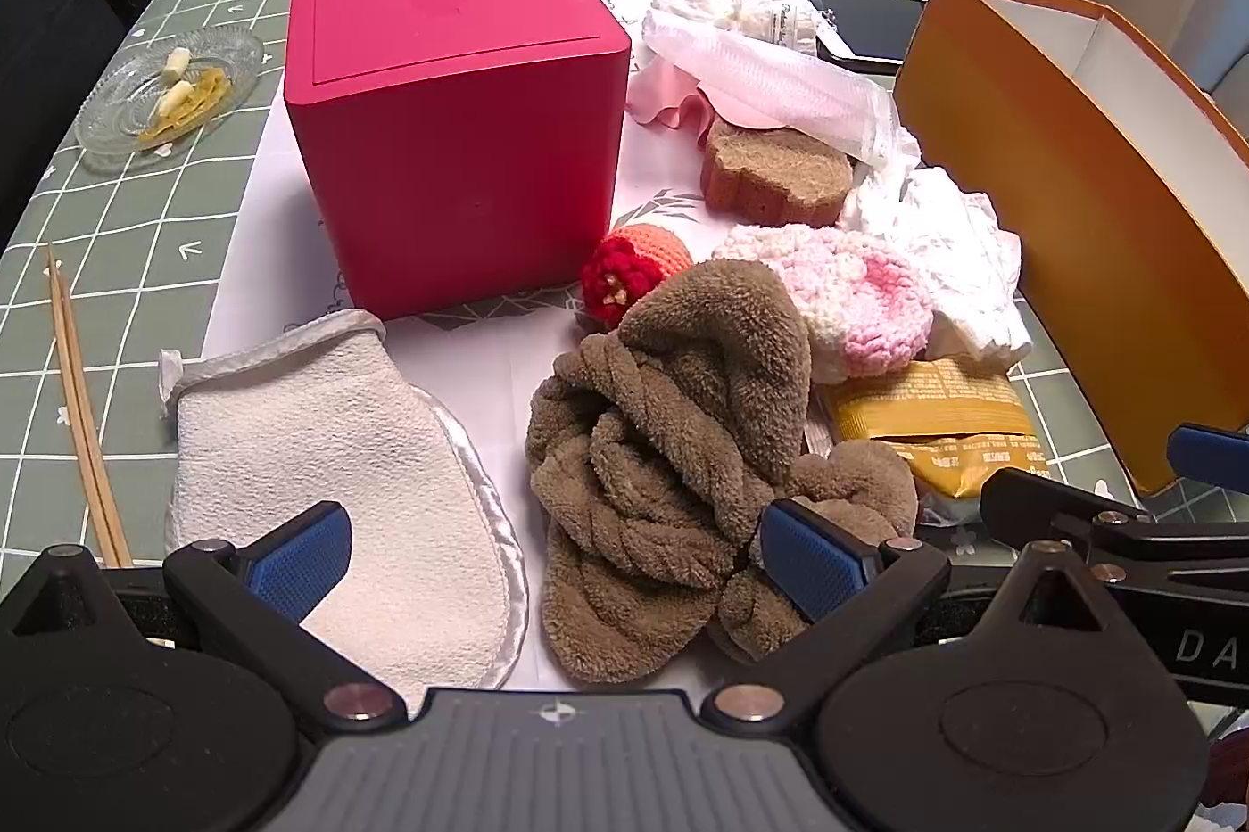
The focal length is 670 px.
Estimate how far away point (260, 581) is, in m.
0.10
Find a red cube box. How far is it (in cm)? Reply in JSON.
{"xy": [456, 119], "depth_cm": 21.4}
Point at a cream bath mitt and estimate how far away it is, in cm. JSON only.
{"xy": [337, 459], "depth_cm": 23.4}
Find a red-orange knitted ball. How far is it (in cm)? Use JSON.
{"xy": [629, 267], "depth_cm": 25.1}
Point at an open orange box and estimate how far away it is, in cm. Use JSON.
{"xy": [1088, 181], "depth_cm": 24.5}
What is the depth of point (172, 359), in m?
0.24
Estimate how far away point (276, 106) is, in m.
0.38
